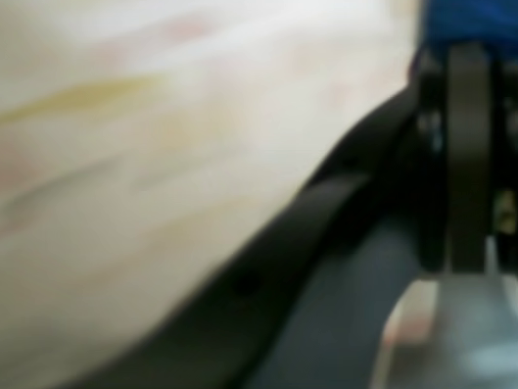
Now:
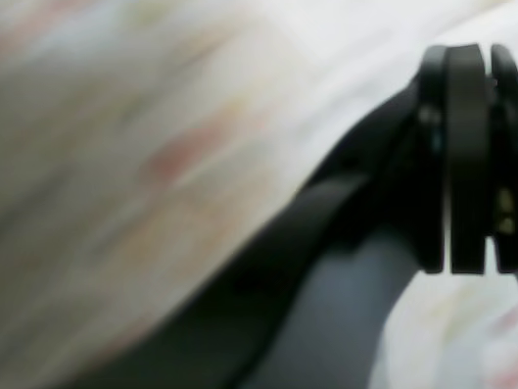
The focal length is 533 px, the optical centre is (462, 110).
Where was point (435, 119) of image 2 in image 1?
on the gripper
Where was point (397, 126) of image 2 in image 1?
on the gripper
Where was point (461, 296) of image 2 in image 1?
out of view
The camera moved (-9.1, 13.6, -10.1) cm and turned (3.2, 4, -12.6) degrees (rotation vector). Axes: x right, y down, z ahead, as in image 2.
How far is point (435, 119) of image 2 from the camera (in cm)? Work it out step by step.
Same point in image 1: it moves with the camera, so can't triangulate
Depth by eye ≈ 10.0 cm
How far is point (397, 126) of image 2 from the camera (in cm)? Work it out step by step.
Same point in image 1: it moves with the camera, so can't triangulate
Depth by eye ≈ 9.5 cm
